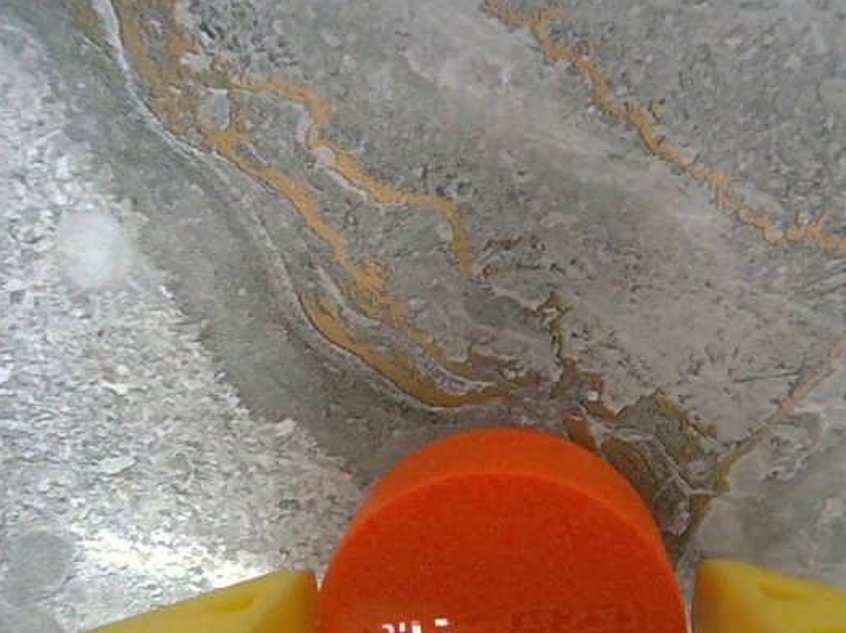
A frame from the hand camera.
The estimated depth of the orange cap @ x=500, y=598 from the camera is 8.2 centimeters.
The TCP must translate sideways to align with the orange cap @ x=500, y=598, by 0.1 centimeters left.
